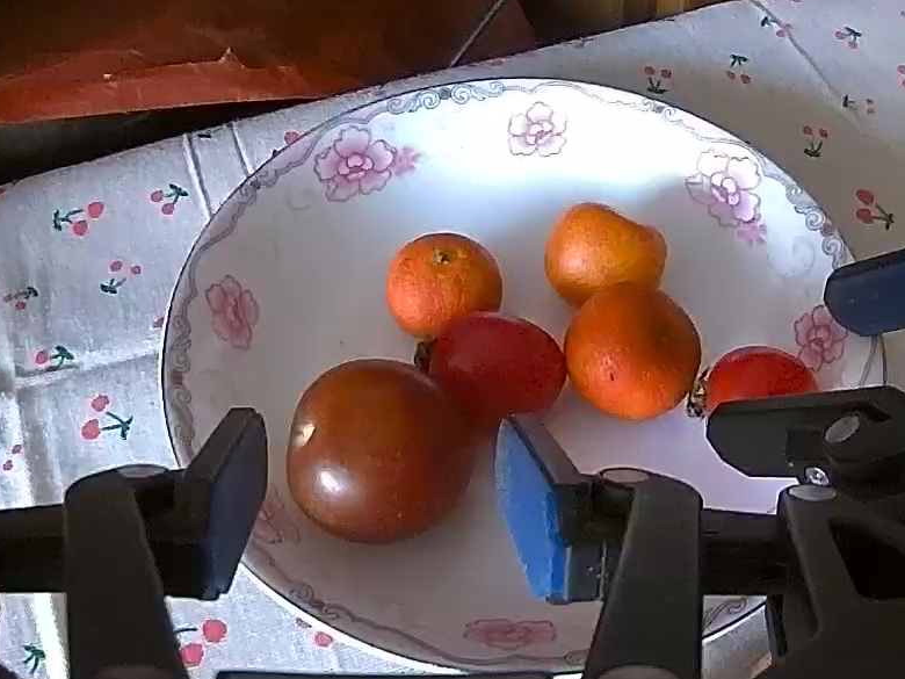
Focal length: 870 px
After exchanging the two side halves of this picture, would the left half contain the red tomato near column 747, row 369? -> yes
Which side edge of the image, right or left, would the white floral-rimmed plate near column 276, row 296 reach first if pushed sideways along the shortest route out? -> left
If someone blew on the white floral-rimmed plate near column 276, row 296 from the side facing away from the middle of the photo, which way would it drift in the image, left or right? -> right
Which side of the brownish-red tomato near column 379, row 448, right or left in the camera view, faces away from the red tomato near column 747, row 369? -> left
